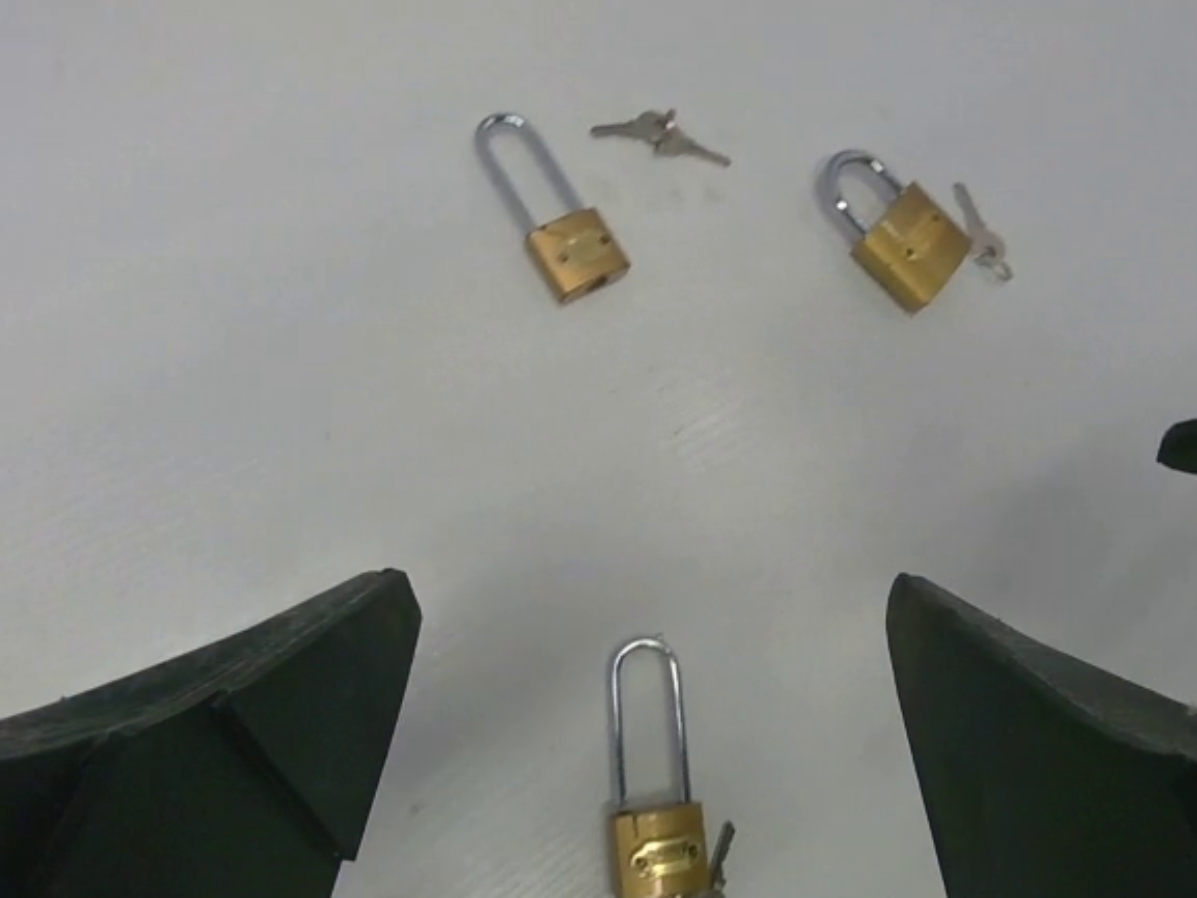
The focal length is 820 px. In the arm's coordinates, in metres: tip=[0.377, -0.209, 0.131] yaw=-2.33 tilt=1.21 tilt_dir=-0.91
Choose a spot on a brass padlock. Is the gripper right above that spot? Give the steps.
Brass padlock: at (660, 861)
Going straight down, the gripper lands at: (522, 648)
Error right in the image ≈ 0.044 m
Error up in the image ≈ -0.064 m
Image right, in the arm's axes = (cos(yaw), sin(yaw)) = (cos(-2.33), sin(-2.33)) = (-0.688, -0.725)
Image up, in the arm's axes = (-sin(yaw), cos(yaw)) = (0.725, -0.688)
Move = error right × image right + error up × image up = 0.044 × (-0.688, -0.725) + (-0.064) × (0.725, -0.688) = (-0.077, 0.012) m
Goal = tip + move = (0.377, -0.209) + (-0.077, 0.012) = (0.300, -0.197) m
Distance to move = √((-0.077)² + 0.012²) = 0.078 m
Lined up (within 0.02 m)? 0.078 ≥ 0.02, so no
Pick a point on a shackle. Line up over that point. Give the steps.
Shackle: at (656, 646)
Going straight down, the gripper lands at: (522, 648)
Error right in the image ≈ 0.045 m
Error up in the image ≈ 0.003 m
Image right, in the arm's axes = (cos(yaw), sin(yaw)) = (cos(-2.33), sin(-2.33)) = (-0.688, -0.725)
Image up, in the arm's axes = (-sin(yaw), cos(yaw)) = (0.725, -0.688)
Move = error right × image right + error up × image up = 0.045 × (-0.688, -0.725) + 0.003 × (0.725, -0.688) = (-0.029, -0.035) m
Goal = tip + move = (0.377, -0.209) + (-0.029, -0.035) = (0.348, -0.244) m
Distance to move = √((-0.029)² + (-0.035)²) = 0.045 m
Lined up already (within 0.02 m)? 0.045 ≥ 0.02, so no
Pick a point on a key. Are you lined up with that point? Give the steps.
Key: at (988, 245)
Going straight down, the gripper lands at: (522, 648)
Error right in the image ≈ 0.207 m
Error up in the image ≈ 0.195 m
Image right, in the arm's axes = (cos(yaw), sin(yaw)) = (cos(-2.33), sin(-2.33)) = (-0.688, -0.725)
Image up, in the arm's axes = (-sin(yaw), cos(yaw)) = (0.725, -0.688)
Move = error right × image right + error up × image up = 0.207 × (-0.688, -0.725) + 0.195 × (0.725, -0.688) = (-0.001, -0.284) m
Goal = tip + move = (0.377, -0.209) + (-0.001, -0.284) = (0.376, -0.493) m
Distance to move = √((-0.001)² + (-0.284)²) = 0.284 m
Lined up (within 0.02 m)? 0.284 ≥ 0.02, so no
